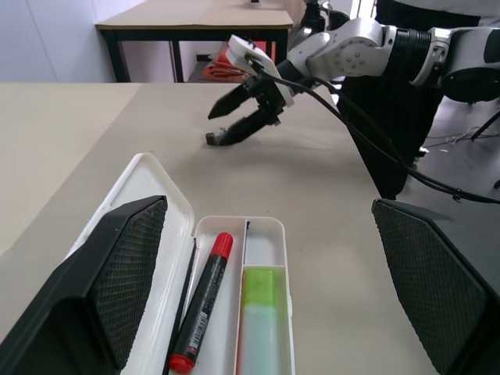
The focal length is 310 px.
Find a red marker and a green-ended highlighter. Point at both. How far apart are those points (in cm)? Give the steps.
Red marker: at (201, 301), depth ≈ 23.2 cm
Green-ended highlighter: at (258, 320), depth ≈ 22.8 cm
Difference across the image ≈ 4.4 cm
Depth difference = 23.2 - 22.8 = 0.4 cm
Total distance = √(difference across the image² + depth difference²) = √(4.4² + 0.4²) = 4.4 cm
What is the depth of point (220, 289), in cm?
26.2
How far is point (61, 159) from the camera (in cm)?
41.9
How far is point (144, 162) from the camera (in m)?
0.248
